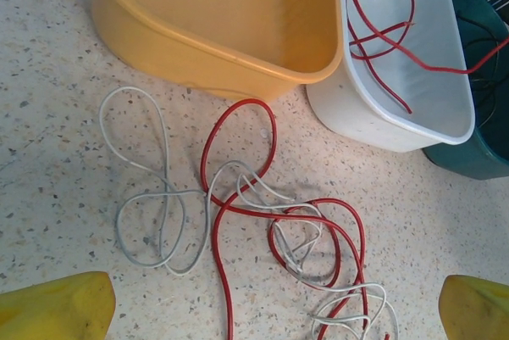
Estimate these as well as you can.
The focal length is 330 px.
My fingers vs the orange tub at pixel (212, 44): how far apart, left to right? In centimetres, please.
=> left by 3.3 cm
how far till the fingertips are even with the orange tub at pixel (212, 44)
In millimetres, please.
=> 111 mm
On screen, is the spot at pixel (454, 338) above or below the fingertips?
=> below
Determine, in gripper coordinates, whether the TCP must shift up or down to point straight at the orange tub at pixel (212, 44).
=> up
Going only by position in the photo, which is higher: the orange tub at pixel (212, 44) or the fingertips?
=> the orange tub at pixel (212, 44)
